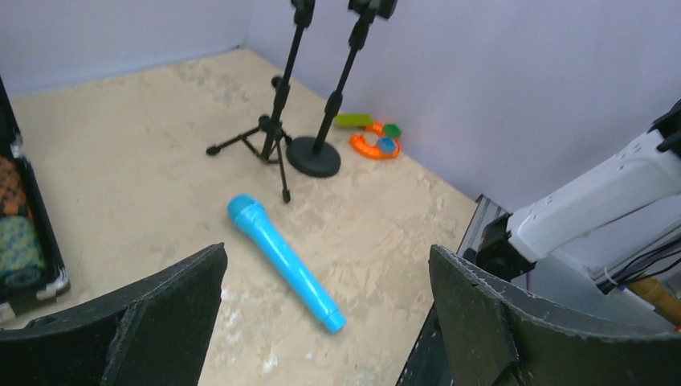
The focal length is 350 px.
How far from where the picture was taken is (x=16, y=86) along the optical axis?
1.795 ft

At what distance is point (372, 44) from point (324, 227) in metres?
0.445

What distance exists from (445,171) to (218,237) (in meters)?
0.544

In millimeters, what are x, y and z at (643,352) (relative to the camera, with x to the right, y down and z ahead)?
(39, 21, 45)

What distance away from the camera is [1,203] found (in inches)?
14.50

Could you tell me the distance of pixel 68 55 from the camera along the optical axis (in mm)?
587

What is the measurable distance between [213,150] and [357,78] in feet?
1.324

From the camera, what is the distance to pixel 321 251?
535 mm

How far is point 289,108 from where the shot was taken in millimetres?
775

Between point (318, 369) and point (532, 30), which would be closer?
point (318, 369)

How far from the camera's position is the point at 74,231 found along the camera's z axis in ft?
1.382

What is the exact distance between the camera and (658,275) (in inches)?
26.88

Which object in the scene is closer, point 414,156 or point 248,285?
point 248,285

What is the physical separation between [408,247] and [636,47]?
0.491 m

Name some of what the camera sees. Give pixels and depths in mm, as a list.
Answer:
- blue microphone (283, 259): 463 mm

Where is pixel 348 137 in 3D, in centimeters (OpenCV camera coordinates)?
(0.7, -13.1, 78.1)

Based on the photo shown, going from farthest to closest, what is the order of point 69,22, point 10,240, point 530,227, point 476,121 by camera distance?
point 476,121 > point 69,22 > point 530,227 > point 10,240

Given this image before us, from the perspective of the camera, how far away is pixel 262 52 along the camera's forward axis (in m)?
0.925
